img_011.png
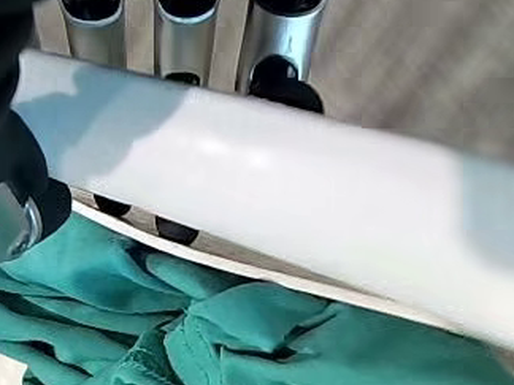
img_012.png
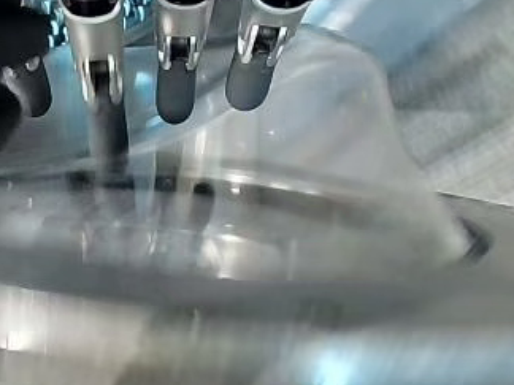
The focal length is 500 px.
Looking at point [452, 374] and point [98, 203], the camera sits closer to point [452, 374].
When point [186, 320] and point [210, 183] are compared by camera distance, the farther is point [210, 183].
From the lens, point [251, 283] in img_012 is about 0.109 m away.
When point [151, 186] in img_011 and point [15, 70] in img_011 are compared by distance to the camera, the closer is point [15, 70] in img_011.
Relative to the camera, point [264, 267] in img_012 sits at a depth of 0.119 m.
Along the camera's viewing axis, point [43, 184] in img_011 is 0.095 m out.
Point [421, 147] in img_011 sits 0.108 m from the camera.
